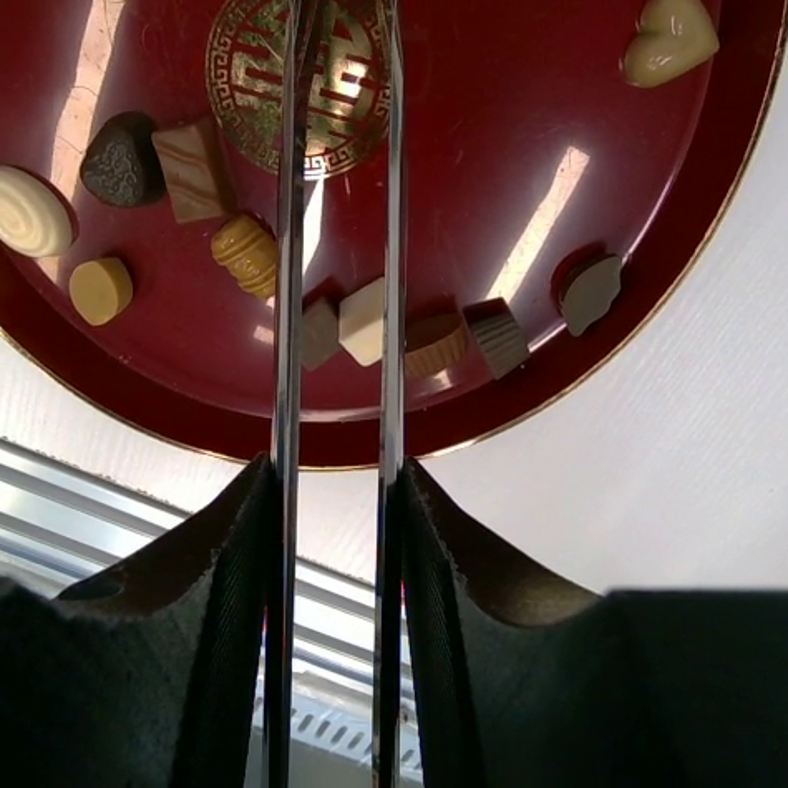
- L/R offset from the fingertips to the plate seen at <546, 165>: 0.075 m right.
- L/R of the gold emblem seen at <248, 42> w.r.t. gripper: Left.
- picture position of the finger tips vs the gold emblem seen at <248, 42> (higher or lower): Lower.
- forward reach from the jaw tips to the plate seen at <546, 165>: 0.134 m.
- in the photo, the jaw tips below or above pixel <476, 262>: Below.
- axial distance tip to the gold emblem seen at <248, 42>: 0.154 m.
